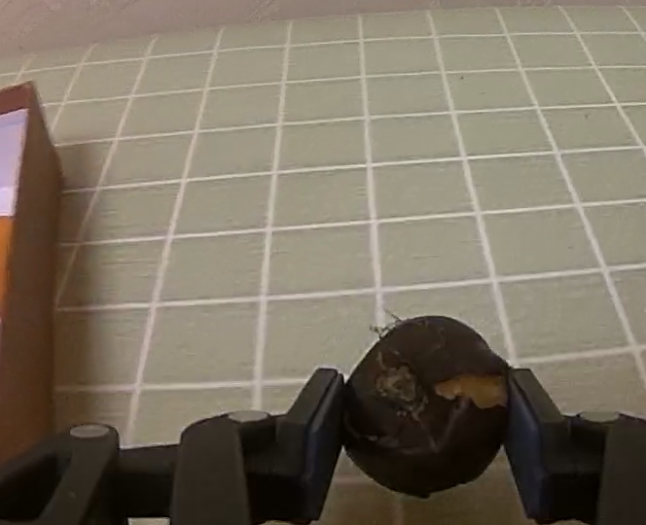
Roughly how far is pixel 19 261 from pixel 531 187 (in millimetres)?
182

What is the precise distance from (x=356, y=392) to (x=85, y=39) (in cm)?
35.3

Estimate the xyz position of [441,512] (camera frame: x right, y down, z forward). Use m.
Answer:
(0.028, 0.063, 0.173)

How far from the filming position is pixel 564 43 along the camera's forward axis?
1.126 feet

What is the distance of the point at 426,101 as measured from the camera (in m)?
0.31

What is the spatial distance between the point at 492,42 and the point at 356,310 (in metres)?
0.19

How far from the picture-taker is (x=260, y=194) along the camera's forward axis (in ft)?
0.91

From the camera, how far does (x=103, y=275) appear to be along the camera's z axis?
25.2cm

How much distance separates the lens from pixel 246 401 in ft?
0.68

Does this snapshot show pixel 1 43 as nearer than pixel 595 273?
No

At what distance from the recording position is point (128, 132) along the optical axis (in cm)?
31.8

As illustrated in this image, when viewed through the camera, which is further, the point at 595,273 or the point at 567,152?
the point at 567,152

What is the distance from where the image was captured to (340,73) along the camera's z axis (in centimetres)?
33.6

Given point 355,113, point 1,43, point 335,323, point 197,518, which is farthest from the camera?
point 1,43

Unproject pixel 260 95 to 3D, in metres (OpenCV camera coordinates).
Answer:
(-0.030, -0.076, 0.328)

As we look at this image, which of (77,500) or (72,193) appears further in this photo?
(72,193)

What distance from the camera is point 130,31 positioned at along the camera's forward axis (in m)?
0.42

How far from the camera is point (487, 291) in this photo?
22.8 centimetres

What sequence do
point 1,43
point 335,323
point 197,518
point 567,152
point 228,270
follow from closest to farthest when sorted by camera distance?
point 197,518
point 335,323
point 228,270
point 567,152
point 1,43

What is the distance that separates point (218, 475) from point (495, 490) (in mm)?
108

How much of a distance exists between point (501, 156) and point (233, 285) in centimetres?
11.9

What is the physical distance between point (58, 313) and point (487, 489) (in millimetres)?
152

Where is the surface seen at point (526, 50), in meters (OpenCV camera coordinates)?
(0.100, -0.106, 0.339)
